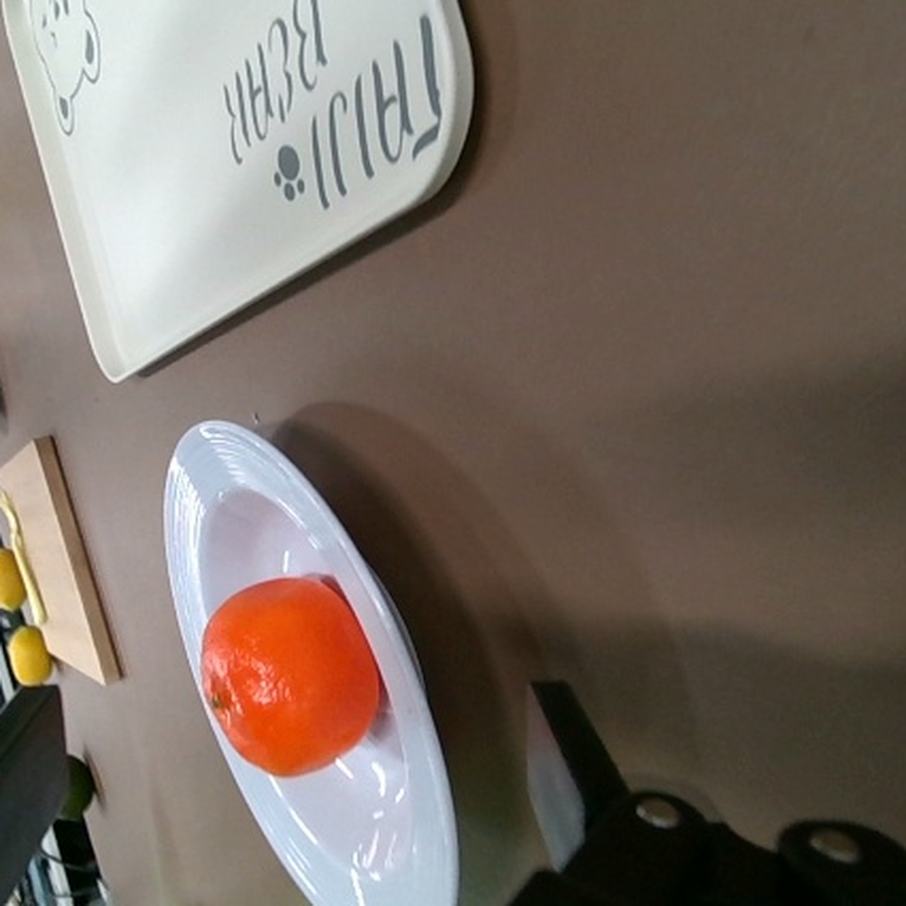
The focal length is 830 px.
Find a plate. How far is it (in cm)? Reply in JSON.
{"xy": [358, 830], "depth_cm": 34.0}
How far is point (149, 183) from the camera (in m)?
0.406
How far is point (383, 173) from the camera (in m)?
0.249
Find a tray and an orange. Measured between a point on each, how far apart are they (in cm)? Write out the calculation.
Tray: at (245, 71), depth ≈ 30.4 cm
Orange: at (288, 662), depth ≈ 29.9 cm
Offset across the image ≈ 21.8 cm
Depth offset = 30.4 − 29.9 = 0.5 cm
Straight-line distance = √(offset across the image² + depth offset²) = √(21.8² + 0.5²) = 21.8 cm
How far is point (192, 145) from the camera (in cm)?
35.6
